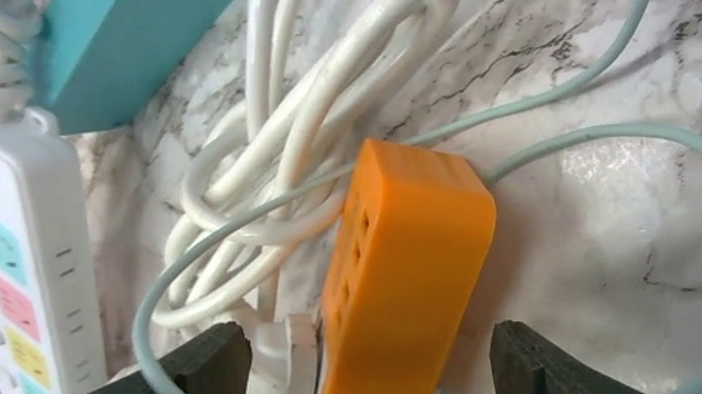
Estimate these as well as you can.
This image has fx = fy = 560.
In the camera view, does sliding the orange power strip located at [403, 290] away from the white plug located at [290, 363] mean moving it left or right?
Right

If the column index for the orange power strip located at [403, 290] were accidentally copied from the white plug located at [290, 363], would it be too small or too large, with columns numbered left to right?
Too small

